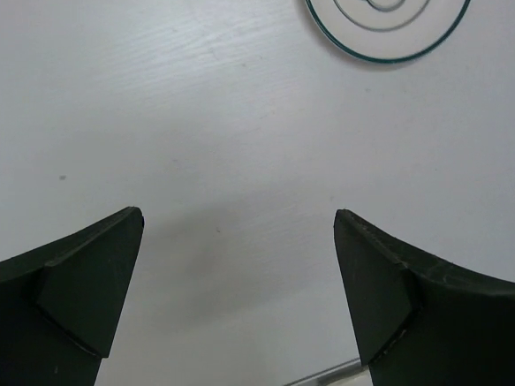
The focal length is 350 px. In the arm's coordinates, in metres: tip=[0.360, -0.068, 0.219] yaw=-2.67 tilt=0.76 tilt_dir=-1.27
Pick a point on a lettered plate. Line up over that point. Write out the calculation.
Lettered plate: pixel (388, 12)
Where the gripper would land: (212, 166)
Offset right in the picture ≈ 0.175 m
Offset up in the picture ≈ 0.153 m
Picture right, in the arm's axes = (cos(yaw), sin(yaw)) = (cos(-2.67), sin(-2.67)) = (-0.891, -0.454)
Picture up, in the arm's axes = (-sin(yaw), cos(yaw)) = (0.454, -0.891)
Move = offset right × picture right + offset up × picture up = 0.175 × (-0.891, -0.454) + 0.153 × (0.454, -0.891) = (-0.086, -0.216) m
New position = tip + move = (0.360, -0.068) + (-0.086, -0.216) = (0.274, -0.284) m
Length of the move = √((-0.086)² + (-0.216)²) = 0.232 m
Lined up before moving (within 0.02 m)? 0.232 ≥ 0.02, so no
